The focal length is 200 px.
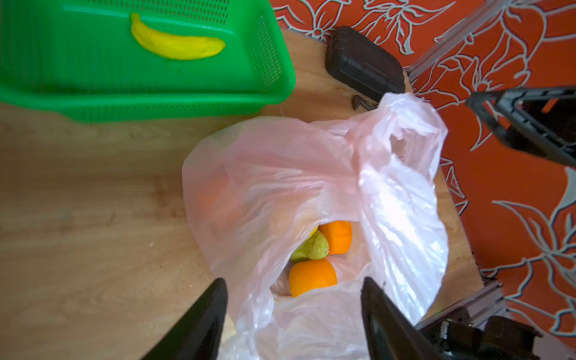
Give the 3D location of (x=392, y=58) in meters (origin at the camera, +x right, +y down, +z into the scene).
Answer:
(0.317, -0.344, 0.594)

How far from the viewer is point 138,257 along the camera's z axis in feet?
0.92

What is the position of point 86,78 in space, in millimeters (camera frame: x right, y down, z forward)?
(-306, -144, 309)

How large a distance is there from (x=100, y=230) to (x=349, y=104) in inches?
22.32

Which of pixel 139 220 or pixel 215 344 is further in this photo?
pixel 139 220

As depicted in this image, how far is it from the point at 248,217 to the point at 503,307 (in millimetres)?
825

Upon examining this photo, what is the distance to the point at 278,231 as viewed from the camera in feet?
0.49

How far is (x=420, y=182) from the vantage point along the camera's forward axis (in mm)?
130

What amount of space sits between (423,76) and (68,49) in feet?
3.31

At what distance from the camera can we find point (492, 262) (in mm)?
615

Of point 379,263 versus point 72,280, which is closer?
point 379,263

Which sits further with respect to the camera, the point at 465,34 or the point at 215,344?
the point at 465,34

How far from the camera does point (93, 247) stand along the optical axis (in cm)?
26.5

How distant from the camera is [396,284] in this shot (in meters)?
0.13

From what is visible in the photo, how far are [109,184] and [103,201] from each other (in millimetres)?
23

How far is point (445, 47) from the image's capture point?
0.69 meters

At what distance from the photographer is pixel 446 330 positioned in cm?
44.1

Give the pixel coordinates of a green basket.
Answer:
(155, 106)
